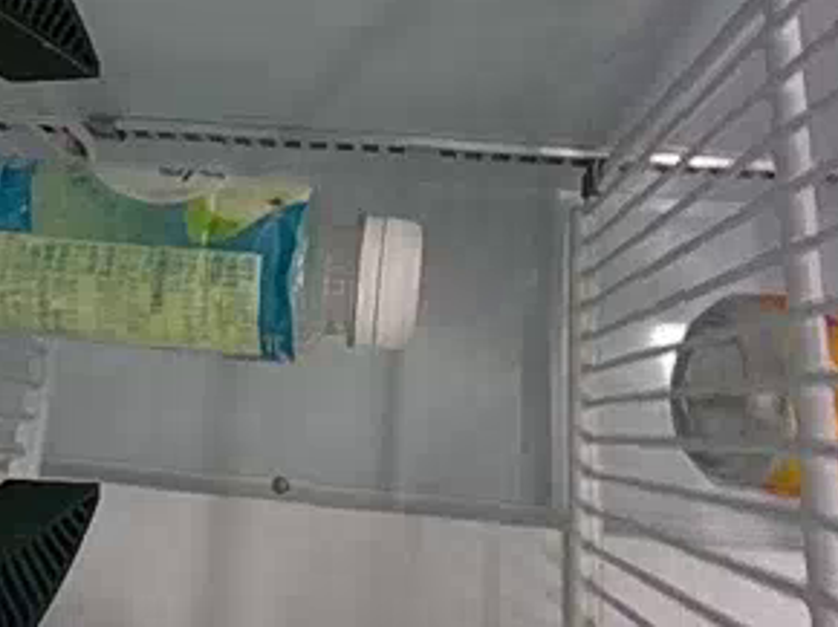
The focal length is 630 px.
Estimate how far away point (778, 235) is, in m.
0.342
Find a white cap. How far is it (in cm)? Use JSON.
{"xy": [391, 238], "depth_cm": 18.2}
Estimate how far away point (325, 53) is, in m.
0.265
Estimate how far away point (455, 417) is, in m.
0.346
